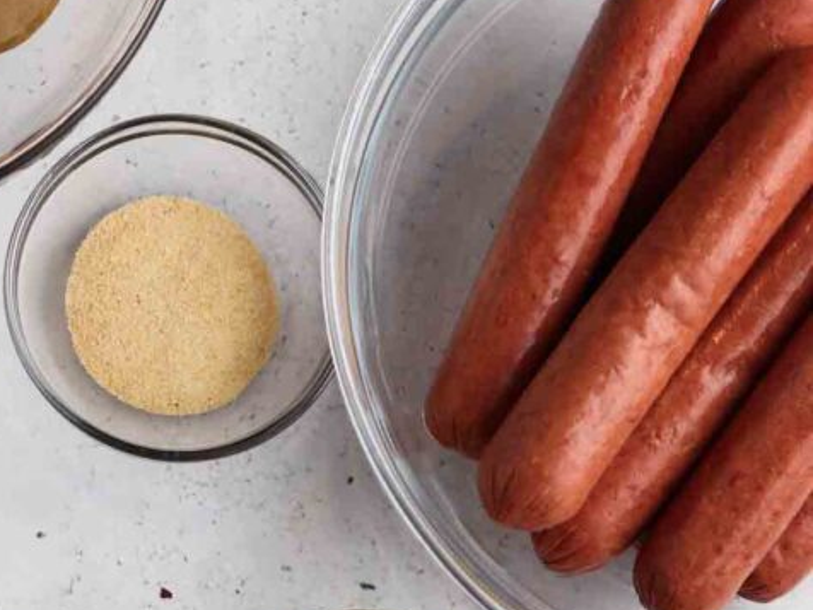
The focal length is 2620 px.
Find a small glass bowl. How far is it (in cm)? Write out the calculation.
Position in the image: (214, 183)
Edge pixels: (151, 117), (197, 460)
Span in the image = sqrt((197 - 151)^2 + (460 - 117)^2) = 346 px
Physical span: about 9.4 cm
Distance from the camera = focal length * physical span / span in the image = 2620 * 9.4 / 346 = 71.2 cm
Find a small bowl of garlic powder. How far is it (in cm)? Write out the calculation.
Position in the image: (173, 287)
Edge pixels: (142, 120), (202, 460)
Span in the image = sqrt((202 - 142)^2 + (460 - 120)^2) = 345 px
Physical span: about 9.3 cm
Distance from the camera = focal length * physical span / span in the image = 2620 * 9.3 / 345 = 70.6 cm
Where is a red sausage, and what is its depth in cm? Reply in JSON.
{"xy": [573, 185], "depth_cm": 65.8}
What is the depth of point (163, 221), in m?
0.707
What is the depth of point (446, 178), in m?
0.717
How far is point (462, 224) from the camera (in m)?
0.715
